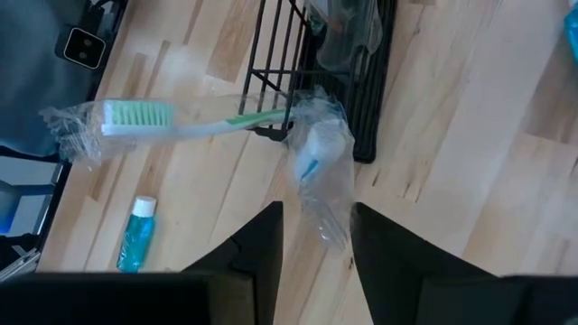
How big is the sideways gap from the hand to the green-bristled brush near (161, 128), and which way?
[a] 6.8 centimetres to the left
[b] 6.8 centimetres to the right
[a]
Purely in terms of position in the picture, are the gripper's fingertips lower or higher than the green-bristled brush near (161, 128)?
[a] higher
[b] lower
[b]
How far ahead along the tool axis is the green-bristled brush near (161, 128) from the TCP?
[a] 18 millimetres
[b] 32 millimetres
[b]
